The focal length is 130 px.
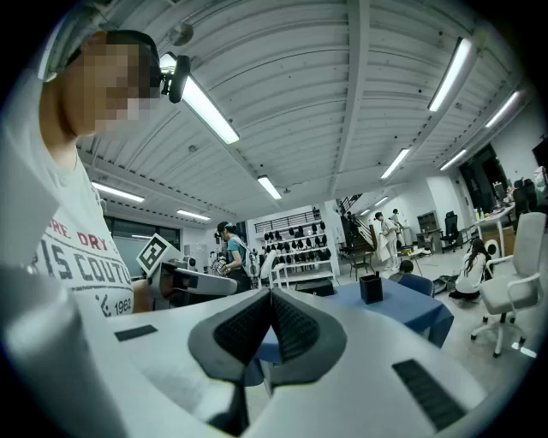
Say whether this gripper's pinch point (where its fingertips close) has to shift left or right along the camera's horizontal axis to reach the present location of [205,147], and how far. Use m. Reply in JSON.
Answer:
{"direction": "left", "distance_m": 1.064}

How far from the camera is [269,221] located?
5105 millimetres

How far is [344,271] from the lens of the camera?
12.659ft

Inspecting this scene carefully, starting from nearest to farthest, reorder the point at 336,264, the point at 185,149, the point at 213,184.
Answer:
the point at 185,149 < the point at 213,184 < the point at 336,264

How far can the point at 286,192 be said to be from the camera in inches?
120.87

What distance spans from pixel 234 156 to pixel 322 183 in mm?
2683

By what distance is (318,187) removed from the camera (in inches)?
151.45

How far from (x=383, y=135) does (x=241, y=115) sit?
2.623 meters

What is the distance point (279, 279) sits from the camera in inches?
110.27

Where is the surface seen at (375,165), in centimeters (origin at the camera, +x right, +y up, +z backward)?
(259.6, 142.7, -266.2)

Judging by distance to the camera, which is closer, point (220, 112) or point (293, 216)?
point (220, 112)

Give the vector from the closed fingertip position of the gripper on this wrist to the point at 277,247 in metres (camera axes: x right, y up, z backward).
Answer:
(0.121, -0.761, -3.786)

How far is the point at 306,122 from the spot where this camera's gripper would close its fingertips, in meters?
2.202

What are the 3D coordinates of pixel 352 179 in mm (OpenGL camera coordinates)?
(2379, 1277, -3482)

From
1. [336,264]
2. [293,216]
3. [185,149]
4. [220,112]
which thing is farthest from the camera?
[293,216]

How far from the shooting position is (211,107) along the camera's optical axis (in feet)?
3.000

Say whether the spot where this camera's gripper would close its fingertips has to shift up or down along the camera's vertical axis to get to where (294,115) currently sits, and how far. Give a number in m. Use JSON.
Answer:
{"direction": "up", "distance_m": 1.523}

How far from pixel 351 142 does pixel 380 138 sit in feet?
2.230

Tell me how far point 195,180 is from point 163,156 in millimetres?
894

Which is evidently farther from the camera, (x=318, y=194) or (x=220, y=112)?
(x=318, y=194)

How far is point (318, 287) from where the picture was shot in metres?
0.723

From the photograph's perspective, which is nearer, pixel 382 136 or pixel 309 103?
pixel 309 103

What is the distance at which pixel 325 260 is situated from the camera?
362.1 cm

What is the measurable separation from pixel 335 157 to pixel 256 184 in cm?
185.3

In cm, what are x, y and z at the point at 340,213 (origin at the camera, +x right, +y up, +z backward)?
(302.7, 35.0, -552.0)

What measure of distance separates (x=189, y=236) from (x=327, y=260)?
4.880 meters

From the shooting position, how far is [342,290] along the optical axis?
2.394 ft
